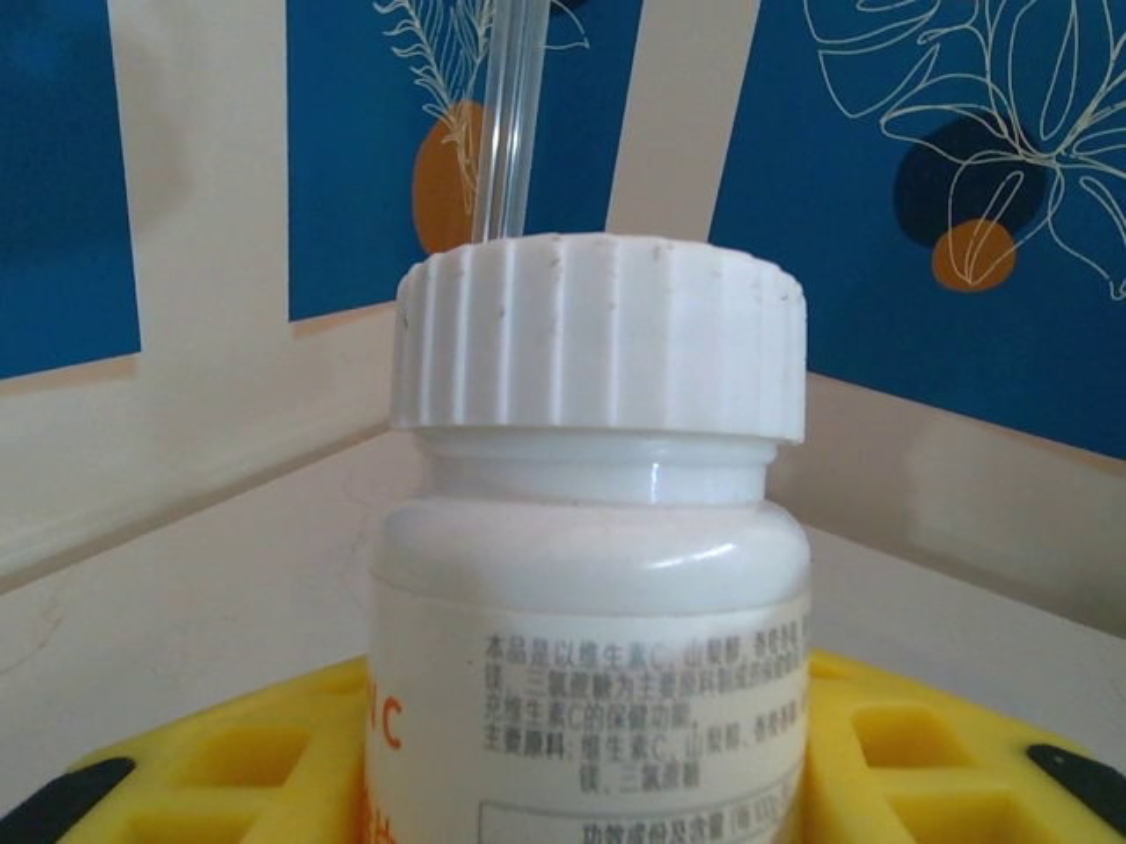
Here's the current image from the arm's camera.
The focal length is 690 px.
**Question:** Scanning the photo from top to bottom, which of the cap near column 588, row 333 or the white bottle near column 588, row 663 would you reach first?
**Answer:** the cap

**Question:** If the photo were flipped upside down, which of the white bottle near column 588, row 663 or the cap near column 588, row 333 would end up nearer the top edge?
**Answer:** the white bottle

